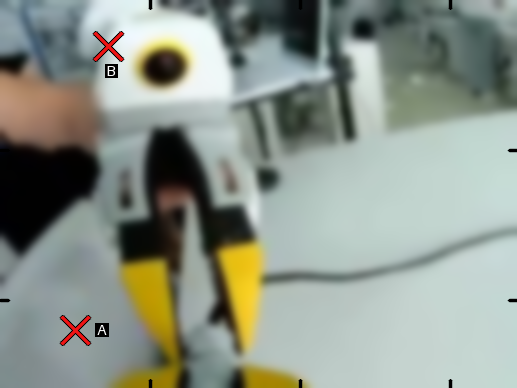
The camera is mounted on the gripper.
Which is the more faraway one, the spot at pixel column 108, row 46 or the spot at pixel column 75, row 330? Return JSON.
{"result": "spot at pixel column 75, row 330"}

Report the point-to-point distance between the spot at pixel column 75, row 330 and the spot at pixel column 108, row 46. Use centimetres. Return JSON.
{"result_cm": 26.7}

